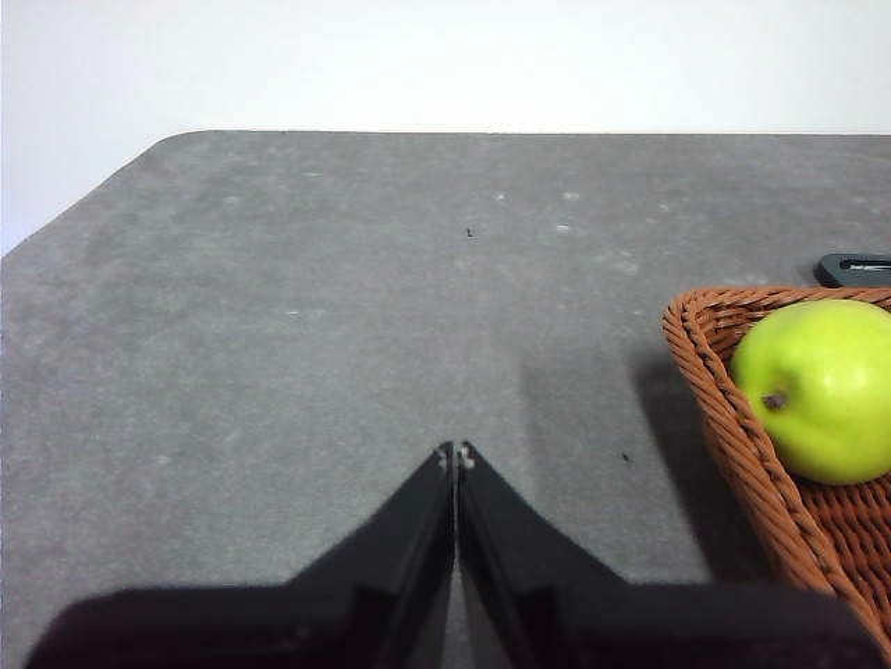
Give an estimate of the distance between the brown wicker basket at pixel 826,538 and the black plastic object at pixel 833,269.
319 millimeters.
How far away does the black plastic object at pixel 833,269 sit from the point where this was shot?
443 millimeters.
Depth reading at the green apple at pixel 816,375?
230 millimeters.
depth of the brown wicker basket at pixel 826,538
185 millimeters.
